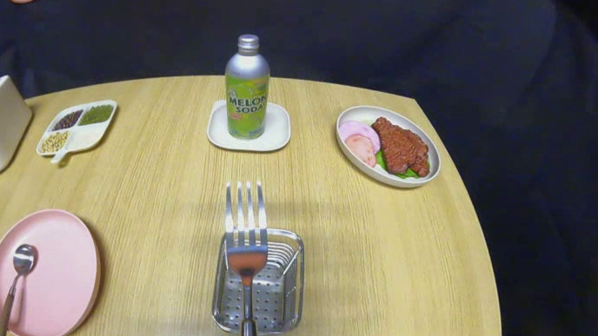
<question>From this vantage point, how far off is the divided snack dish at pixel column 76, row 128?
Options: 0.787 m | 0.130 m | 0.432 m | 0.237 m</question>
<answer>0.432 m</answer>
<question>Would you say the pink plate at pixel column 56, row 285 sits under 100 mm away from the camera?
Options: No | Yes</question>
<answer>No</answer>
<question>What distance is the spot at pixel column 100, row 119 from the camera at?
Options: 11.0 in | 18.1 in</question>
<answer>18.1 in</answer>
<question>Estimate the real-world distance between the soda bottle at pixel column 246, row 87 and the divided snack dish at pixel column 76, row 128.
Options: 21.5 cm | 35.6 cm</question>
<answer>35.6 cm</answer>
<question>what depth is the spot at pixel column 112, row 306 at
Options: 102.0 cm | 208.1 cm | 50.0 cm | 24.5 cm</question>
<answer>24.5 cm</answer>
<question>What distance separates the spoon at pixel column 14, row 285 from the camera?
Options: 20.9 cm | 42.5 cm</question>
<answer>20.9 cm</answer>
